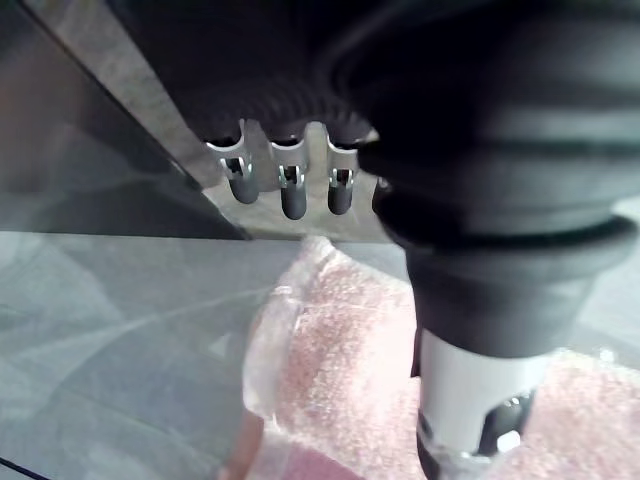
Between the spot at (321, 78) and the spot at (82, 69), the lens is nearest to the spot at (321, 78).
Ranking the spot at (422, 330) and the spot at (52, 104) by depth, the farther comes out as the spot at (52, 104).
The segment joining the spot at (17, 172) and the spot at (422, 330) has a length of 343 millimeters.
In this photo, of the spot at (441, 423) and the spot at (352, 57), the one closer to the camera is the spot at (352, 57).
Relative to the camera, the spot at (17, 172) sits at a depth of 250 millimeters.
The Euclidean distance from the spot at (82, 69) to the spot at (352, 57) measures 160 millimeters.
